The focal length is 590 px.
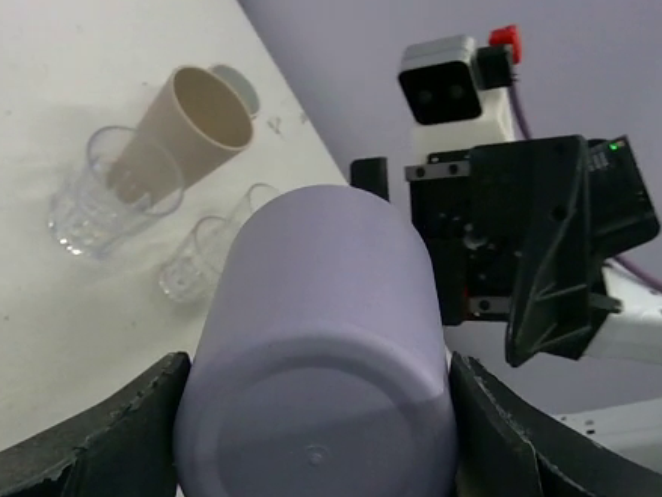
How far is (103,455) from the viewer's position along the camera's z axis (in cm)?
9.3

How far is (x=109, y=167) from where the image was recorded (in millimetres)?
509

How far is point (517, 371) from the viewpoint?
890 millimetres

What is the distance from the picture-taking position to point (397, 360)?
0.389 feet

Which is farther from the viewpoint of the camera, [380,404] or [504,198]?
[504,198]

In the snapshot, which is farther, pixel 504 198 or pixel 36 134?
pixel 36 134

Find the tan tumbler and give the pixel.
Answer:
[201, 121]

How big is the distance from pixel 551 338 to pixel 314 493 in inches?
8.22

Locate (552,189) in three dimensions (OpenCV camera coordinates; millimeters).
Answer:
(110, -29, 290)

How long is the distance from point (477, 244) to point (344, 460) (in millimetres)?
232

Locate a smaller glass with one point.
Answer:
(198, 265)

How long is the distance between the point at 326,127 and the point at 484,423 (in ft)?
2.874

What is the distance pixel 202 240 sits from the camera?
0.531m

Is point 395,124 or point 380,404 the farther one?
point 395,124

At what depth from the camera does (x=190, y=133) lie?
1.604 feet

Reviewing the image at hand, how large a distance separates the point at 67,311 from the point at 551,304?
1.212ft

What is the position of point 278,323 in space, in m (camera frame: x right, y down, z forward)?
(-0.011, 0.016, 0.122)

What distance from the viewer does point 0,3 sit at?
1.920ft

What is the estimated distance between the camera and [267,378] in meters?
0.119

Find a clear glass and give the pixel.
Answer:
(100, 204)
